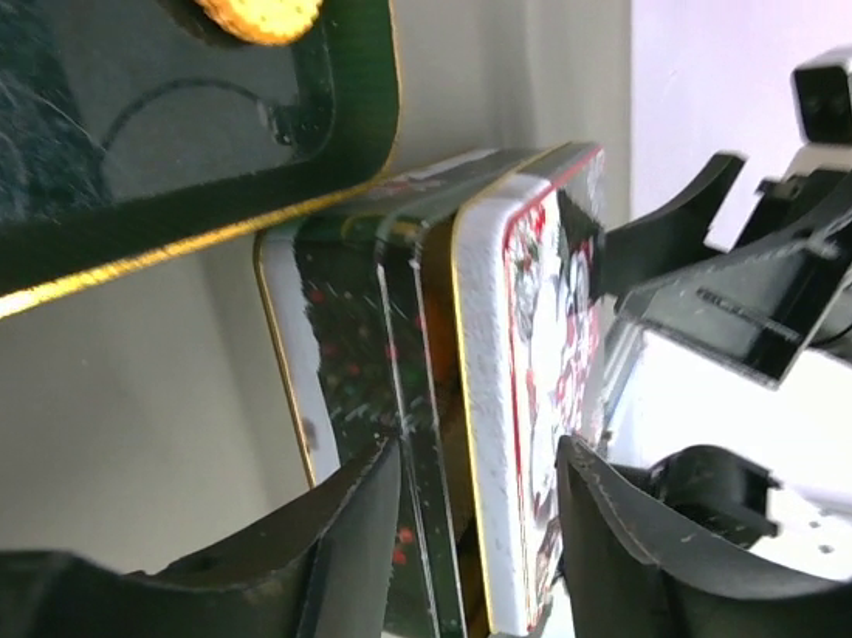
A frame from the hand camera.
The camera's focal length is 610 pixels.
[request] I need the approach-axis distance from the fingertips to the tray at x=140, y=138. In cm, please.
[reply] 4.9 centimetres
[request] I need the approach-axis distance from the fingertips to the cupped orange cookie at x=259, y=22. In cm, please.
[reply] 8.5 centimetres
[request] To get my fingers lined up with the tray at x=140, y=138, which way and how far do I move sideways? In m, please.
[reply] left: 0.079 metres
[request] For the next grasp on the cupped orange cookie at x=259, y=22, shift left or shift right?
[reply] left
